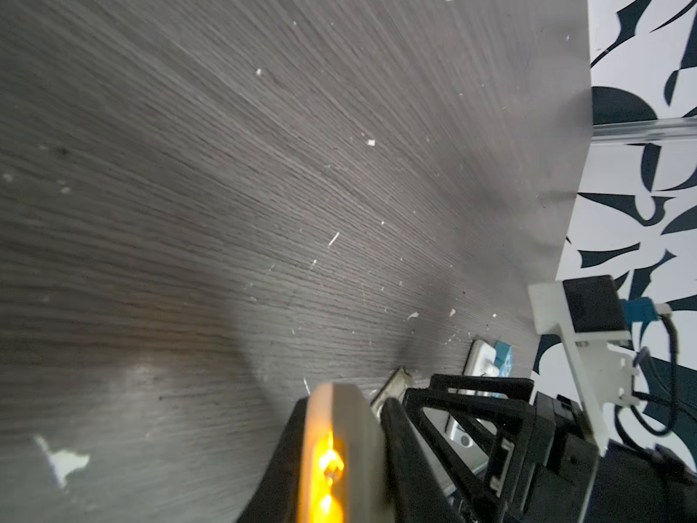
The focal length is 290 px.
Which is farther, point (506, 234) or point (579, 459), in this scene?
point (506, 234)

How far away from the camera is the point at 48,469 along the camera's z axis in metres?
0.094

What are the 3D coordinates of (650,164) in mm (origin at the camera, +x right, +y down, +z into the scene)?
(698, -210, 674)

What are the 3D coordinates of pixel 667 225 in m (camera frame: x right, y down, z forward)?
(0.687, -0.072, 0.634)

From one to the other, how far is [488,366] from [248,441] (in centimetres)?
29.3

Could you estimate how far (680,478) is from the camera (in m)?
0.159

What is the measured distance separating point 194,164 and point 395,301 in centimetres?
15.7

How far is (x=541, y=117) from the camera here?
0.387m

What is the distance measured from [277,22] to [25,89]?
0.281ft

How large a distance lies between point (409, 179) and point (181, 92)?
14.4 cm

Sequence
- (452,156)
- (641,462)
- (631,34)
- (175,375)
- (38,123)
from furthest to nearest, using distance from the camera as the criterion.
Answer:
(631,34) → (452,156) → (641,462) → (175,375) → (38,123)

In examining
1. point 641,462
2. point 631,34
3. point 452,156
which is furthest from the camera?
point 631,34

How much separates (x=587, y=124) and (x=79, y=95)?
853 mm

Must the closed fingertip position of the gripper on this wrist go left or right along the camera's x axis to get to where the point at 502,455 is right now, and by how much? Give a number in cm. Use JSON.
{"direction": "right", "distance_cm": 9.0}

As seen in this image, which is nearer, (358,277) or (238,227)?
(238,227)

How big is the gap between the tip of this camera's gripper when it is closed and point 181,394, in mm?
70

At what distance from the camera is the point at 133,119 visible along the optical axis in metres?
0.091

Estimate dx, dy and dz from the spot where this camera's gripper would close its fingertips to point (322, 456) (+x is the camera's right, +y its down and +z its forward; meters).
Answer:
(-0.004, -0.008, -0.031)

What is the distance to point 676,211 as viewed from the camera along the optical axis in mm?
631

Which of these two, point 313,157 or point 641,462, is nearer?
point 313,157

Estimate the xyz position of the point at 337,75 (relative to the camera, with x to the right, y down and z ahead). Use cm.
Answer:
(-0.6, -8.7, 14.2)

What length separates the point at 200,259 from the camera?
114mm

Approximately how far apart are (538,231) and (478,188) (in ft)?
0.902

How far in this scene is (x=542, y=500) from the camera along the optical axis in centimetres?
15.7

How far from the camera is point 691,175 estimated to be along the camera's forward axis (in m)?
0.628

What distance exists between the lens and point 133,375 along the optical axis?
106 mm

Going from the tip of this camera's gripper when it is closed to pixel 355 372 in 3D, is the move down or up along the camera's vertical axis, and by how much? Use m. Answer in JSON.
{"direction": "down", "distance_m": 0.022}
